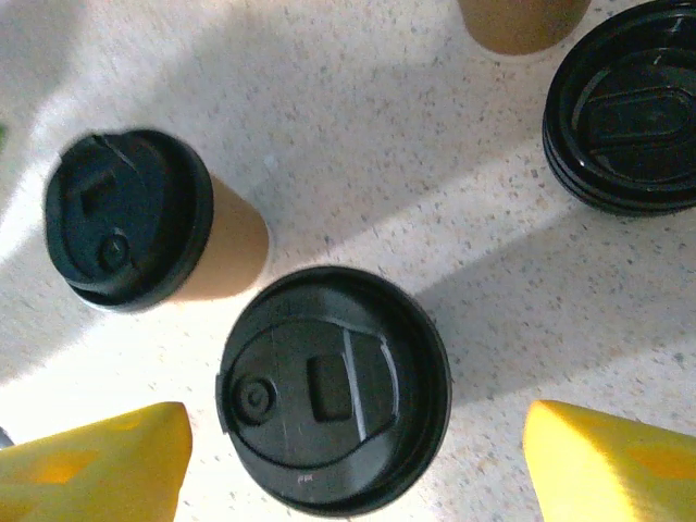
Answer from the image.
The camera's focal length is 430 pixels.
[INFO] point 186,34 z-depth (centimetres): 33.2
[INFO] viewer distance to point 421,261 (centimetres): 24.2
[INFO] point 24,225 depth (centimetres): 35.7
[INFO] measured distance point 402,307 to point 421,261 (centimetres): 10.1
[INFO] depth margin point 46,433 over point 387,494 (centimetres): 17.3
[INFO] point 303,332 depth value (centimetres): 14.7
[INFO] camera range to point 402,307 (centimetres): 14.6
